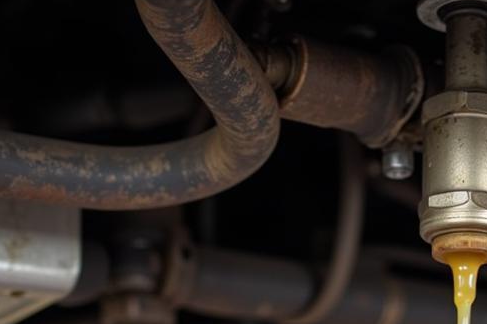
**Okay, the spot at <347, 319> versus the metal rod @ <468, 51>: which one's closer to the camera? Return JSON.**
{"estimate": "metal rod @ <468, 51>"}

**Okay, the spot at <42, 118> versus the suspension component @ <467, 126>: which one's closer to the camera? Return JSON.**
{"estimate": "suspension component @ <467, 126>"}

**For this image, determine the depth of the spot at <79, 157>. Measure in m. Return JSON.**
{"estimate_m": 1.01}

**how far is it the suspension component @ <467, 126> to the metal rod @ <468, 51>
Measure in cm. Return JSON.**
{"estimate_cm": 4}

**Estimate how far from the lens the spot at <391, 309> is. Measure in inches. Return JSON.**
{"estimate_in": 52}

